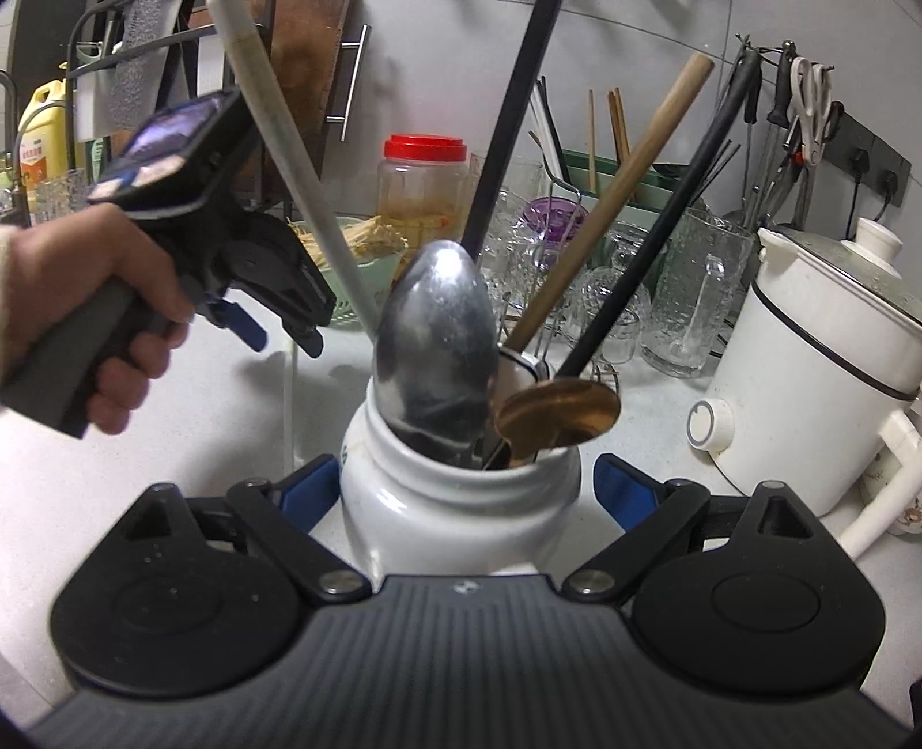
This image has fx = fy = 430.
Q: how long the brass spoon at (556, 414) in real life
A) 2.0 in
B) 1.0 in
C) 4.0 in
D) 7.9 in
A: B
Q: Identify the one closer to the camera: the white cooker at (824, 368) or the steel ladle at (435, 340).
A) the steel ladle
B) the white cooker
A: A
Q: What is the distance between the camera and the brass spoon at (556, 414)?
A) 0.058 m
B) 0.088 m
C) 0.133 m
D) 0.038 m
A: B
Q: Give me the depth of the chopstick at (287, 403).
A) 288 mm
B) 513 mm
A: A
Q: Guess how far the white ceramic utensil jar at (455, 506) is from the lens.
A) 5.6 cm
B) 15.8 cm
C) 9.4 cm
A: C
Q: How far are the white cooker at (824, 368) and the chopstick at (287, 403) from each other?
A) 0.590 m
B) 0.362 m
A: B
